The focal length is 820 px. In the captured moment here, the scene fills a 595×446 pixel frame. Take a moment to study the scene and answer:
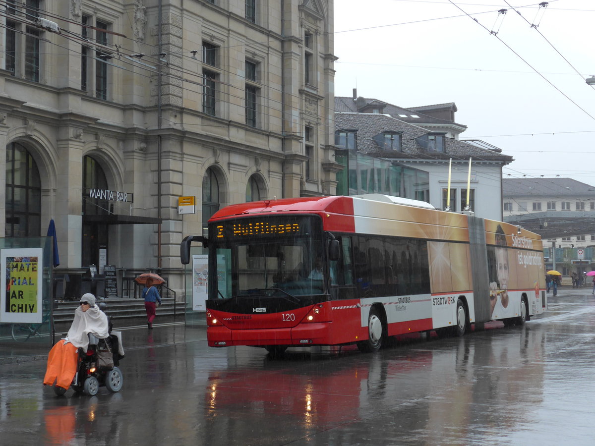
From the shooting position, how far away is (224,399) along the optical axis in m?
10.8

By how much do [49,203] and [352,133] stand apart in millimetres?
35339

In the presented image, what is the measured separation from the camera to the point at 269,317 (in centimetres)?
1508

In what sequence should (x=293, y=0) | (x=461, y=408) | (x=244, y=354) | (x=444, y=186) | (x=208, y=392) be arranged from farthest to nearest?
(x=444, y=186)
(x=293, y=0)
(x=244, y=354)
(x=208, y=392)
(x=461, y=408)

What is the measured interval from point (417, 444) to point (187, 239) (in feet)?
30.3

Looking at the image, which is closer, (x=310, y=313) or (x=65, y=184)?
(x=310, y=313)

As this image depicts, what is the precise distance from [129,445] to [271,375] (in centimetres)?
565

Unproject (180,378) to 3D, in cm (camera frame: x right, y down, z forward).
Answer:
(-191, 253, 1333)

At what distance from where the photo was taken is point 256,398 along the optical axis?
10.7m

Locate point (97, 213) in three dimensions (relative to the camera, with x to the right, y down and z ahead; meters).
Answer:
(-7.67, -0.37, 31.47)

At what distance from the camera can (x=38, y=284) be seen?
17625 mm

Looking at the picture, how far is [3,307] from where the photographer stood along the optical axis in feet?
58.6

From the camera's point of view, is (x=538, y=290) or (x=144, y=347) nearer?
(x=144, y=347)

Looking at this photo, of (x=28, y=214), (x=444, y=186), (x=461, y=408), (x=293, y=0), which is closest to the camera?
(x=461, y=408)

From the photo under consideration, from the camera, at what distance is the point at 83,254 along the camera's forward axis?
3141cm

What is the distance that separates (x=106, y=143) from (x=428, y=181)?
1298 inches

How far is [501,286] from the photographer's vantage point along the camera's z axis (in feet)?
82.0

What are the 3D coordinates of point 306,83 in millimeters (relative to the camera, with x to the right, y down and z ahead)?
(499, -7599, 44562)

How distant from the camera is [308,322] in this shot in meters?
15.0

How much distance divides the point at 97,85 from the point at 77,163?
13.0ft

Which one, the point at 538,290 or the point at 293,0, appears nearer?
the point at 538,290

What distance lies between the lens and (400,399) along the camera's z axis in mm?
10500

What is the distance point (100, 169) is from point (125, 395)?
72.1 feet
